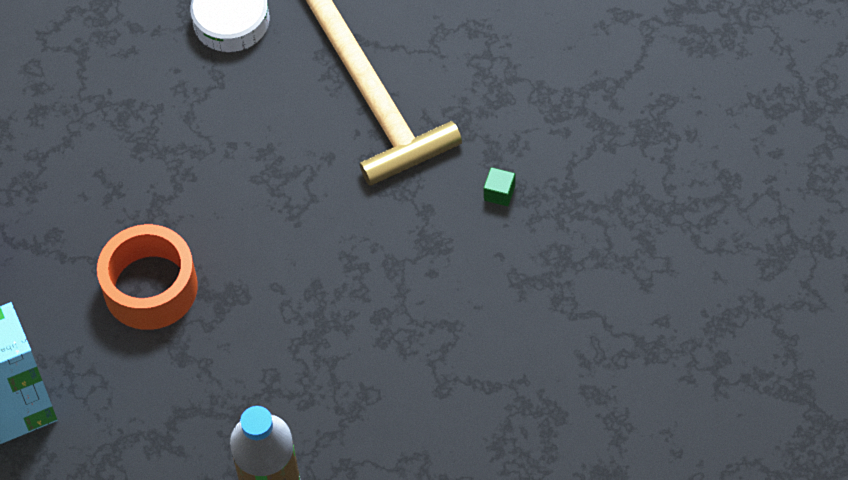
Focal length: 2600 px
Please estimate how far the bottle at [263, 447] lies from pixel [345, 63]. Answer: The 3D distance between the bottle at [263, 447] and pixel [345, 63] comes to 0.53 metres.
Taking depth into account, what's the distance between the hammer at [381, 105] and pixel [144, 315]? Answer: Pixel [144, 315] lies at a distance from the hammer at [381, 105] of about 0.35 metres.
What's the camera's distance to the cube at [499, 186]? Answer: From the viewpoint of this photo, the cube at [499, 186] is 2.75 metres away.
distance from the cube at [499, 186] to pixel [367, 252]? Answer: Measured in 3D, the distance from the cube at [499, 186] to pixel [367, 252] is 0.16 metres.
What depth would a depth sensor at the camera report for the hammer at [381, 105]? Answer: The hammer at [381, 105] is at a depth of 2.81 metres.
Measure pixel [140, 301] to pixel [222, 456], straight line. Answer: The distance from pixel [140, 301] to pixel [222, 456] is 0.18 metres.
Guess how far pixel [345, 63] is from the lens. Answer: Pixel [345, 63] appears at a camera distance of 2.84 metres.
